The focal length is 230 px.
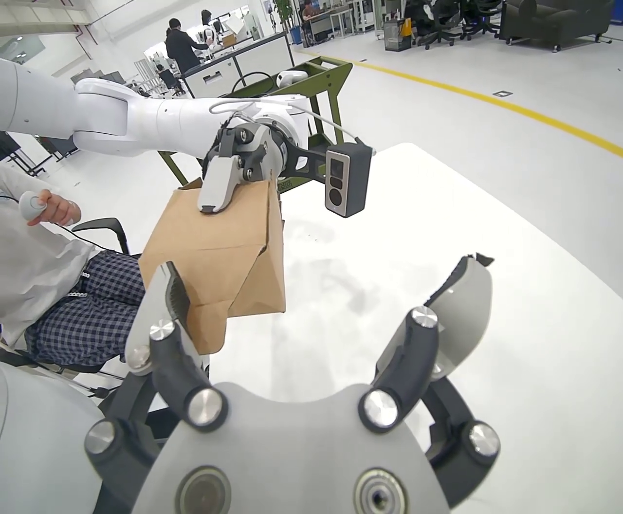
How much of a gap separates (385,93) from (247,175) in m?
2.697

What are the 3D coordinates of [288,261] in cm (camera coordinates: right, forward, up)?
(-3.4, 49.0, -3.0)

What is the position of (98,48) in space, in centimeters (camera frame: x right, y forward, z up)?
(-379.8, 386.0, 367.8)

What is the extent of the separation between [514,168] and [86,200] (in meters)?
3.932

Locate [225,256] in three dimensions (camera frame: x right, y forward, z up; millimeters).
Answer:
(-48, 139, -6)

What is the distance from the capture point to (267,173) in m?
0.223

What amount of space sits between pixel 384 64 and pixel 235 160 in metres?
3.611

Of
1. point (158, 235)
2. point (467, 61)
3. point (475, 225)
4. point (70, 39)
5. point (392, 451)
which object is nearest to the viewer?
point (392, 451)

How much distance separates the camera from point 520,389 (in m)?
0.246

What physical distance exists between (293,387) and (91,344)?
2.091 ft

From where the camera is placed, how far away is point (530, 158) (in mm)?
1212

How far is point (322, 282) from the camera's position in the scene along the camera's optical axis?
1.414ft

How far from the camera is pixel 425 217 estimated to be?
44.3 centimetres

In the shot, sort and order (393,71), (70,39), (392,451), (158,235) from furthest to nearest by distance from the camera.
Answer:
1. (70,39)
2. (393,71)
3. (158,235)
4. (392,451)

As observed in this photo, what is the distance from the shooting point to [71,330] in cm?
60.8

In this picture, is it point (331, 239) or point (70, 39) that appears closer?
point (331, 239)

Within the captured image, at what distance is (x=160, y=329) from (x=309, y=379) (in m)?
0.309

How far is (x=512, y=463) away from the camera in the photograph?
0.208 m

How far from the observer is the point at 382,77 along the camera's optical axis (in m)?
2.576

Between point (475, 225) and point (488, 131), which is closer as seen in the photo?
point (475, 225)

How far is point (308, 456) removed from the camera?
0.049 metres

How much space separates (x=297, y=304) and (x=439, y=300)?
0.350 m

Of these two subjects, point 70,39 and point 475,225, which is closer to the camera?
point 475,225
